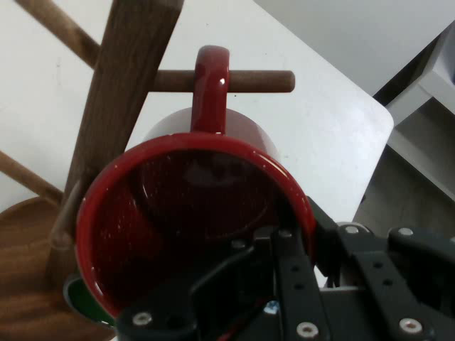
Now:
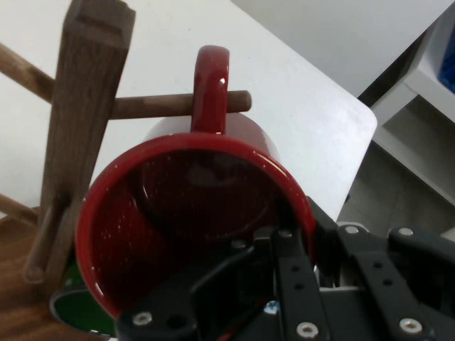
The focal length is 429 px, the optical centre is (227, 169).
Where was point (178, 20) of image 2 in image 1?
[196, 13]
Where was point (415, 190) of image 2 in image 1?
[425, 194]
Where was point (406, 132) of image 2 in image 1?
[418, 135]
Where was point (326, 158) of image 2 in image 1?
[342, 157]
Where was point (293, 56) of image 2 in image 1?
[310, 53]
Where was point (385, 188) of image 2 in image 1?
[395, 191]
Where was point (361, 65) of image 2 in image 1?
[375, 65]
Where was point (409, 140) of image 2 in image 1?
[421, 143]
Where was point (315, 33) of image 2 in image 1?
[330, 32]
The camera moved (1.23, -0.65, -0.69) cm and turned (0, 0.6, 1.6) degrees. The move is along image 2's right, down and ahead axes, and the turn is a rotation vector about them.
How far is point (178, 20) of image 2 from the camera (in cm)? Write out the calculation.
Match in image 1: (196, 13)
Lens distortion: small
Without the rotation = (196, 13) rotated by (0, -0.6, -1.6) degrees = (187, 14)
Disparity in x = 187 - 178 = 9 px, too small to triangulate
Depth by eye ≈ 63.8 cm
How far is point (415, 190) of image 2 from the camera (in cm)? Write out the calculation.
Match in image 1: (425, 194)
Lens distortion: small
Without the rotation = (425, 194) rotated by (0, -0.6, -1.6) degrees = (420, 188)
Disparity in x = 420 - 415 = 5 px, too small to triangulate
Depth by eye ≈ 149.5 cm
